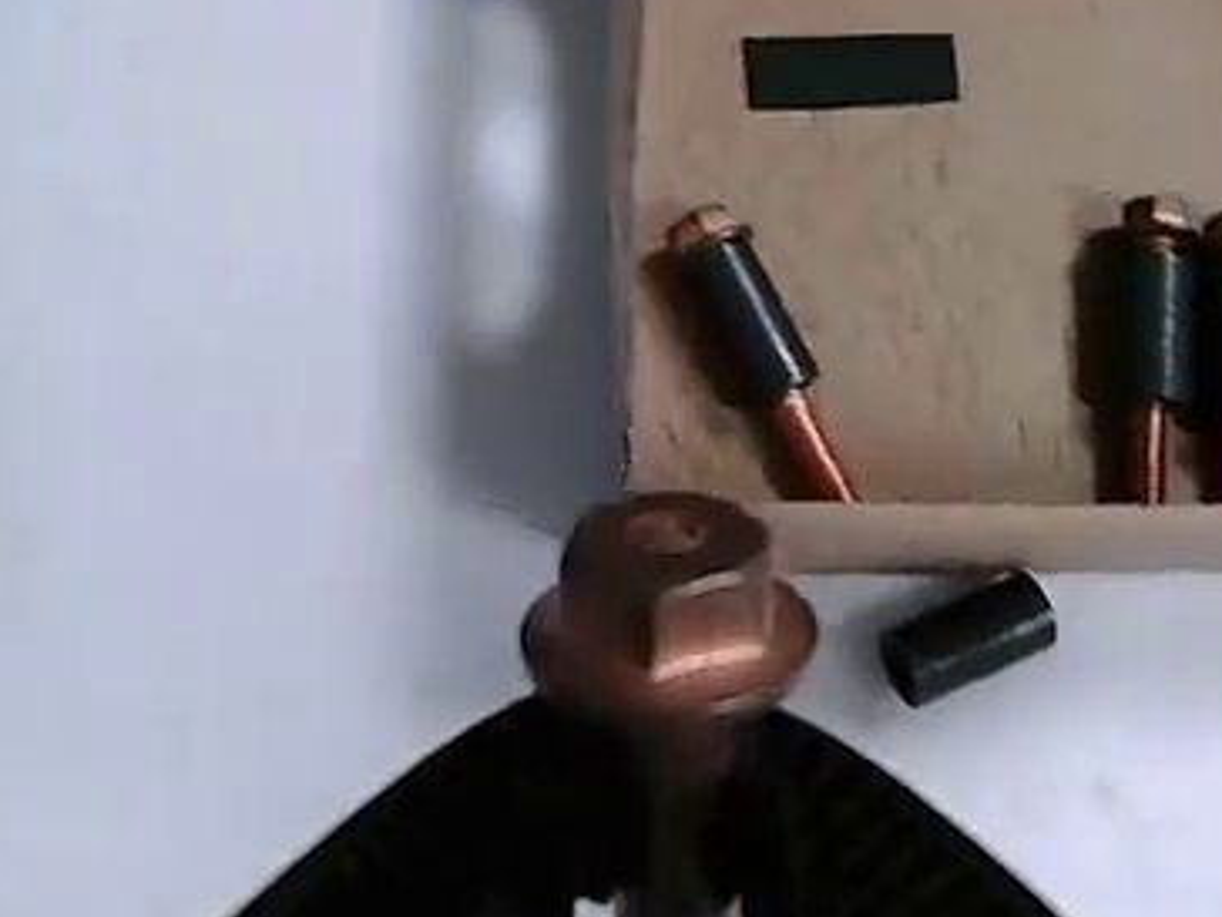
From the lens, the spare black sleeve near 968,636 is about 31.3 cm away.
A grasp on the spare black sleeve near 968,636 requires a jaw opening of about 1.8 cm.
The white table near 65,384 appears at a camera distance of 31.3 cm.
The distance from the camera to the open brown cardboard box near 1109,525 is 27.5 cm.
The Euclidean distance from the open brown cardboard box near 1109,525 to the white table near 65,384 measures 21.1 cm.
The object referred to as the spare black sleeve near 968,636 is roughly 3.7 cm long.
